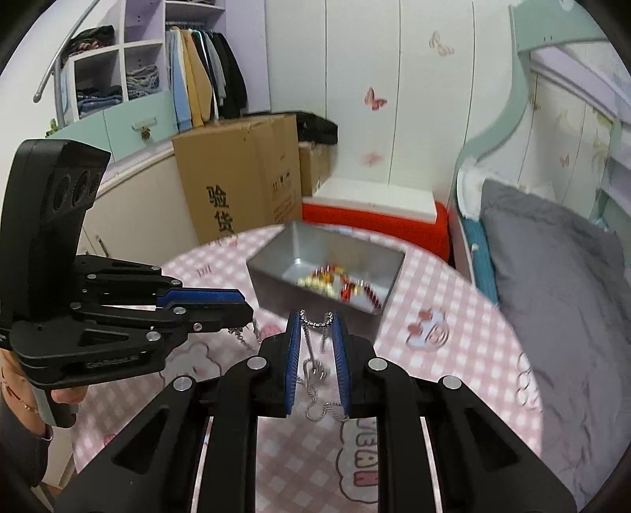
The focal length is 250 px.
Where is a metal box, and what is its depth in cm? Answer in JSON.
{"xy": [301, 248], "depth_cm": 32.0}
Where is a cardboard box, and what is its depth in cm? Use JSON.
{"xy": [239, 168], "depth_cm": 77.8}
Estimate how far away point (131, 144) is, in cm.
71.8
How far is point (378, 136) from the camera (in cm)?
118.8
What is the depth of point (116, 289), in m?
0.117
